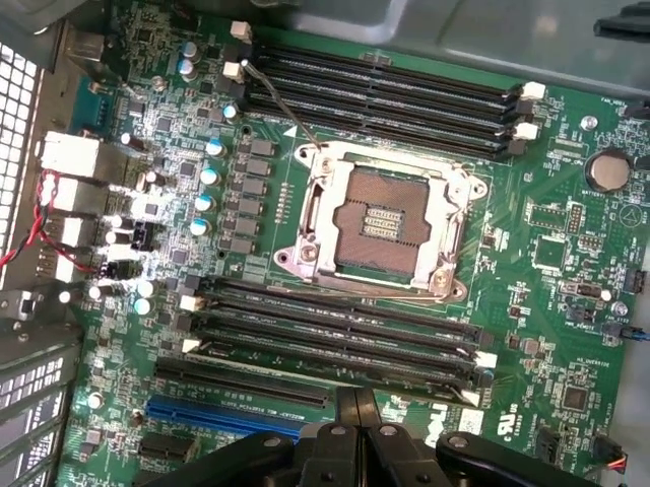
Range to pixel <469, 362>?
roughly 204 mm

Calculate the distance from pixel <514, 280> to pixel <473, 299>.
roughly 24 mm

Find the distance between pixel <546, 108> and pixel <555, 407>.
roughly 161 mm

Pixel <555, 407> is how far from the camera?
roughly 213 mm

What's the as-the-crow-flies distance from pixel <469, 362> to pixel <614, 71>?
roughly 161 mm

